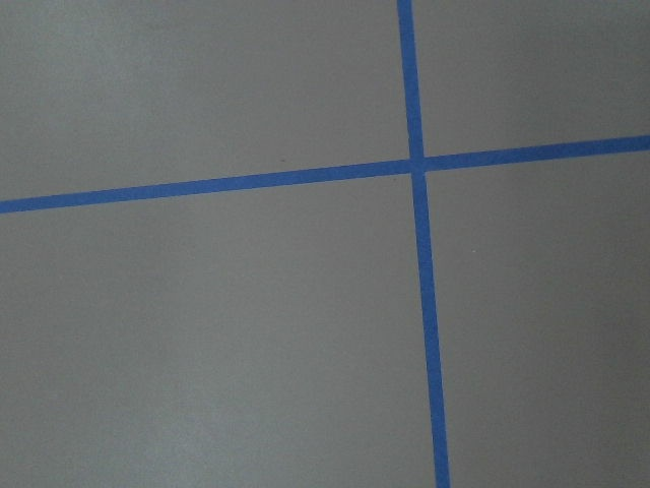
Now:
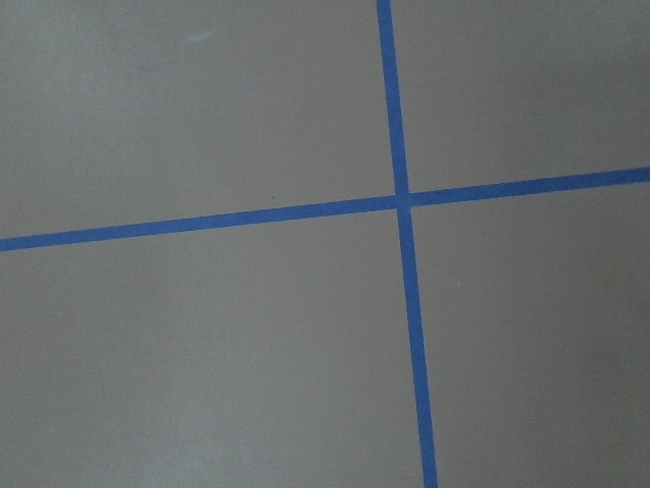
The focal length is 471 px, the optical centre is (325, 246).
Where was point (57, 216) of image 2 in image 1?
[60, 177]
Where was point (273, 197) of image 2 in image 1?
[284, 160]
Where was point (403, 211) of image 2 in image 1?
[418, 176]
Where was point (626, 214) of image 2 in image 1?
[644, 180]
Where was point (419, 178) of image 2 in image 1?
[435, 142]
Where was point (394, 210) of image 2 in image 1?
[408, 175]
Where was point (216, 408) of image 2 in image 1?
[222, 375]
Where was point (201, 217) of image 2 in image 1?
[209, 179]
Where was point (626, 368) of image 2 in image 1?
[640, 338]
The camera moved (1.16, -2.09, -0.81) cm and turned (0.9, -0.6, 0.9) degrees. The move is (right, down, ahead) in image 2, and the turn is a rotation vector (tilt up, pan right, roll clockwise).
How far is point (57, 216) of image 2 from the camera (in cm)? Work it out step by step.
Same point in image 1: (60, 177)
Lens distortion: small
Without the rotation = (60, 177) rotated by (-0.9, 0.6, -0.9) degrees = (66, 189)
Disparity in y = 189 - 216 = -27 px
Pixels from centre = 189 - 246 = -57 px
Depth = (focal length · move down - pixels from centre · move ahead) / disparity = (471 · (-2.09) - (-57) · (-0.81)) / (-27) = (-984.39 - 46.17) / (-27) = -1030.56 / (-27) = 38.2 cm
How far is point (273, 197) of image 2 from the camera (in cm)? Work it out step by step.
Same point in image 1: (284, 160)
Lens distortion: small
Without the rotation = (284, 160) rotated by (-0.9, 0.6, -0.9) degrees = (288, 168)
Disparity in y = 168 - 197 = -29 px
Pixels from centre = 168 - 246 = -78 px
Depth = (focal length · move down - pixels from centre · move ahead) / disparity = (471 · (-2.09) - (-78) · (-0.81)) / (-29) = (-984.39 - 63.18) / (-29) = -1047.57 / (-29) = 36.1 cm
